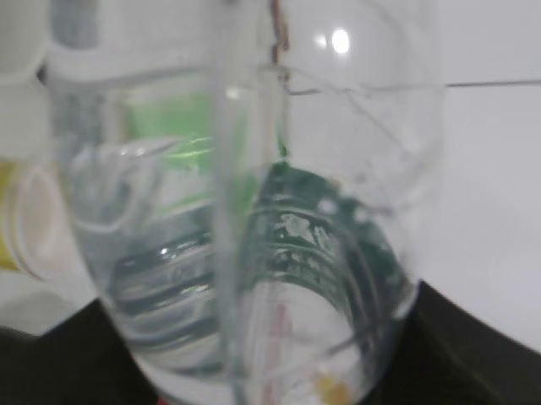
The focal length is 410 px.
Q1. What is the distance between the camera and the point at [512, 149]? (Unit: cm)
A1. 36.4 centimetres

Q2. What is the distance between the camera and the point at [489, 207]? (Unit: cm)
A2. 36.6 centimetres

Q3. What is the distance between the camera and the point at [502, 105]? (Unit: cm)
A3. 36.6 centimetres

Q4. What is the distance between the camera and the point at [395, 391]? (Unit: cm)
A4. 8.4 centimetres

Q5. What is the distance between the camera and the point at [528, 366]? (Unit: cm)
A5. 6.4 centimetres

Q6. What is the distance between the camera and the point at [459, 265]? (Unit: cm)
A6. 36.6 centimetres

